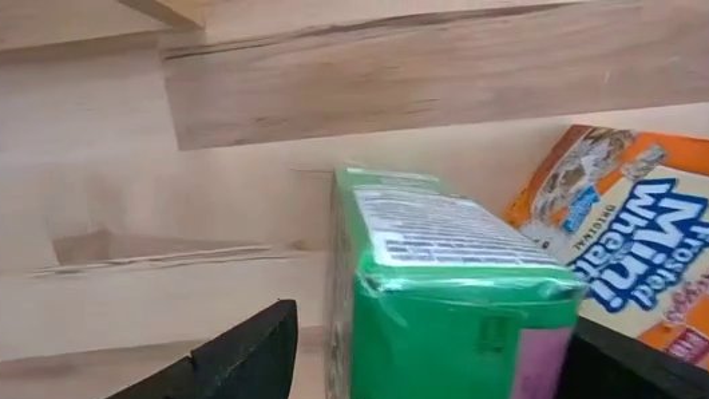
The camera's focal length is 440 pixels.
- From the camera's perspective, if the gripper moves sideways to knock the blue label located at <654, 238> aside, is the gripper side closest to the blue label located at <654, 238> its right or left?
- Right
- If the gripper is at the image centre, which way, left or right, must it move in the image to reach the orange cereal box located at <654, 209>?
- Right
